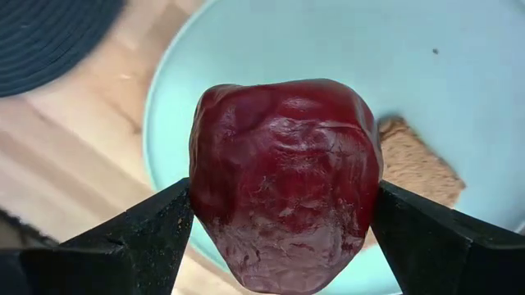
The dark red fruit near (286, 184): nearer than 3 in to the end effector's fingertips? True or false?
true

